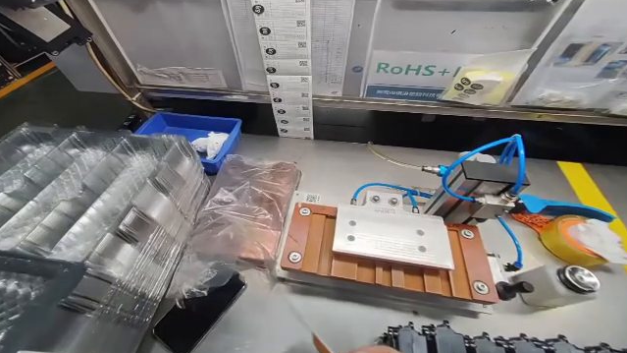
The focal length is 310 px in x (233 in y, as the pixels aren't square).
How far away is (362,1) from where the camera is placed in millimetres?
410

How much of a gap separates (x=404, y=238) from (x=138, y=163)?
47.4 centimetres

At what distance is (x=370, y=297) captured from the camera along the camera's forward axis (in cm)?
59.4

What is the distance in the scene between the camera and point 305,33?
0.461m

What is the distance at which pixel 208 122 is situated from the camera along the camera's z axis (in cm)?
76.6

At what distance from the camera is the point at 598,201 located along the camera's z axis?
717mm

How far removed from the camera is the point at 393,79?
1.847 feet

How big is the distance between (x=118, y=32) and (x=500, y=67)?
0.725 meters

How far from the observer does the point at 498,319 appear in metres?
0.596

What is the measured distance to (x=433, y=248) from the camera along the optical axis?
1.702 feet

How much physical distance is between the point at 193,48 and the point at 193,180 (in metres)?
0.342

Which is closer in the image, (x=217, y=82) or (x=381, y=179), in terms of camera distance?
(x=217, y=82)

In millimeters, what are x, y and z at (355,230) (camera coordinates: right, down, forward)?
(64, 105, 534)

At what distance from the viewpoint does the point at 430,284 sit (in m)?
0.527

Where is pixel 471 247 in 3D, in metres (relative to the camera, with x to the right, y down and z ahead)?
(0.241, 0.135, 0.551)

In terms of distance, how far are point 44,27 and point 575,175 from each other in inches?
43.47

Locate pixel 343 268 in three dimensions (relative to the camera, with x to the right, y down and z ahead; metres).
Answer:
(0.043, 0.174, 0.528)

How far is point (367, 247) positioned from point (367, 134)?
133.9 cm

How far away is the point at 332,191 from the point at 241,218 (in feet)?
0.665
